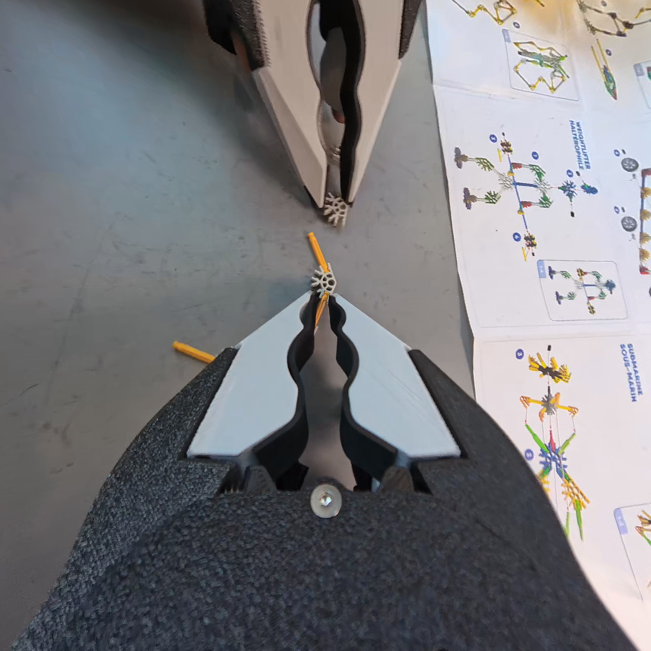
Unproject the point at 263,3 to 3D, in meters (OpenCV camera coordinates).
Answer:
(-0.022, -0.116, 0.099)

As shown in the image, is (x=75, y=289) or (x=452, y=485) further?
(x=75, y=289)

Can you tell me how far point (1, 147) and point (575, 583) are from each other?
253mm

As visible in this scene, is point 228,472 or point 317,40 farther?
point 317,40

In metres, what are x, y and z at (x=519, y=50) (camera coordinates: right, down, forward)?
(0.160, -0.226, 0.224)

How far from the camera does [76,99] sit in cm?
14.4

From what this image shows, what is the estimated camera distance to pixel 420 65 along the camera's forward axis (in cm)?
20.0

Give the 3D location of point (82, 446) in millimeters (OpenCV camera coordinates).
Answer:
(-108, 54, 121)

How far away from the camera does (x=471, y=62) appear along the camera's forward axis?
0.21 metres

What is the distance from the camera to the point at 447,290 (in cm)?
17.6

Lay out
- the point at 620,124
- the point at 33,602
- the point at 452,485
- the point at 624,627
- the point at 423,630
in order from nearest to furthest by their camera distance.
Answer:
1. the point at 423,630
2. the point at 452,485
3. the point at 33,602
4. the point at 624,627
5. the point at 620,124

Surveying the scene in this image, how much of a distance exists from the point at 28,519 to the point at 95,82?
214 millimetres

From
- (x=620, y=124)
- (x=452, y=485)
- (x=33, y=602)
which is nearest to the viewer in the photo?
(x=452, y=485)

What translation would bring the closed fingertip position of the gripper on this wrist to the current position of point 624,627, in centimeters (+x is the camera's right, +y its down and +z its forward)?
(17.1, 18.7, 0.4)

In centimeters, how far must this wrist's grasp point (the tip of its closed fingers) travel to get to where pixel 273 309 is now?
2.9

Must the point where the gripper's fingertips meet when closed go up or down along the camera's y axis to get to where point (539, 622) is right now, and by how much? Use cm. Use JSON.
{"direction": "down", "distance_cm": 5.6}

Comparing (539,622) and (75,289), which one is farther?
(75,289)

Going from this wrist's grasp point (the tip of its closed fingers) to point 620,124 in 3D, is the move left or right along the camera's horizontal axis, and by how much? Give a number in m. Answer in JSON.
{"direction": "right", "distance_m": 0.256}

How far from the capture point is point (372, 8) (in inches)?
4.37

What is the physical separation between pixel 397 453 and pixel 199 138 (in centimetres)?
18.7

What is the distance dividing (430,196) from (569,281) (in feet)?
0.40

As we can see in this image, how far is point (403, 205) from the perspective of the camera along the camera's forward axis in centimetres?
17.9

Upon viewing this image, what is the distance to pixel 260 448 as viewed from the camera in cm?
6.5

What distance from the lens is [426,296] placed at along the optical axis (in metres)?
0.17

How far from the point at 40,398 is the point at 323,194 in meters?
0.17

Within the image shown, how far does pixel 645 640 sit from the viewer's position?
0.512 ft

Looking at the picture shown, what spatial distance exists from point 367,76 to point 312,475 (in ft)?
0.63
